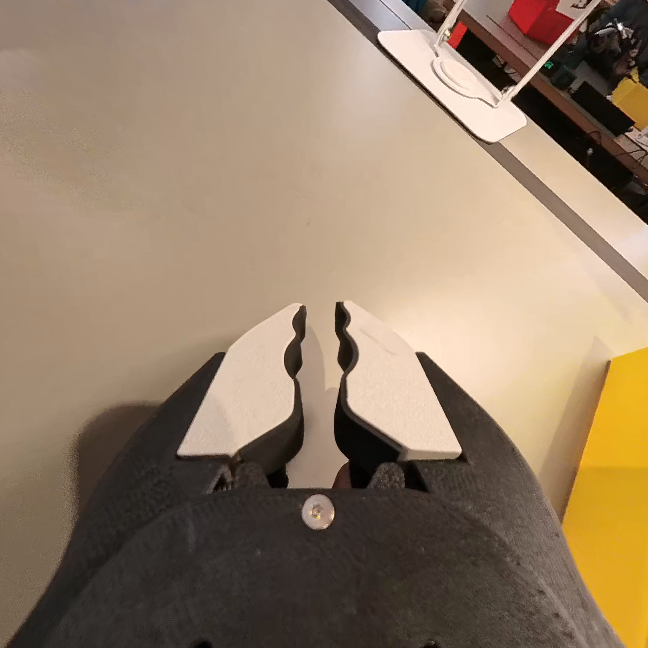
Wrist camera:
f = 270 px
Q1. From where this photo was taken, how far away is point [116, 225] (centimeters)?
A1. About 16.7 cm.

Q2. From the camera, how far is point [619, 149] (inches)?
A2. Depth: 41.9 in.

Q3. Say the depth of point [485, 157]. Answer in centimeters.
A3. It's roughly 34.4 cm from the lens.

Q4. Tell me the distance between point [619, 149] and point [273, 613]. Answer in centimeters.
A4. ~171.2 cm

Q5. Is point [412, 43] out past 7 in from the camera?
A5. Yes.

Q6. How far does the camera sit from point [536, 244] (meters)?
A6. 0.302 m, roughly.

